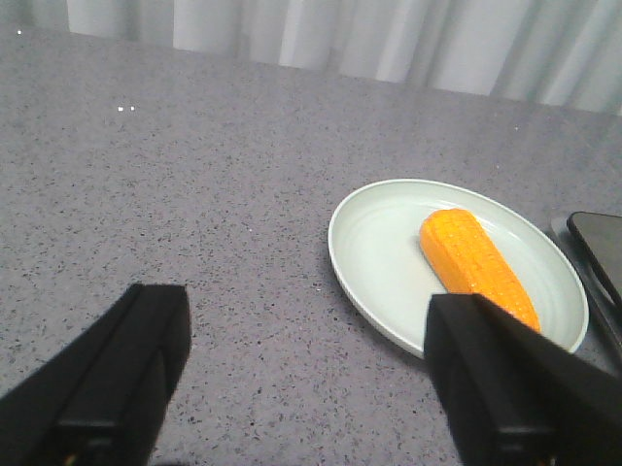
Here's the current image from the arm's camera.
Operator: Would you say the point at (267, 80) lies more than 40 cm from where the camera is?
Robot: Yes.
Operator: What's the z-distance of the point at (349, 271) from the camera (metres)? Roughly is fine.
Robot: 0.36 m.
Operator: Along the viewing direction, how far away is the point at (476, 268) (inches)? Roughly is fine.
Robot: 13 in.
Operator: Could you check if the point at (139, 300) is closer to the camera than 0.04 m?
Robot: No.
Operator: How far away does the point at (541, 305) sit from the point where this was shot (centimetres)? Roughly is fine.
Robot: 36 cm.
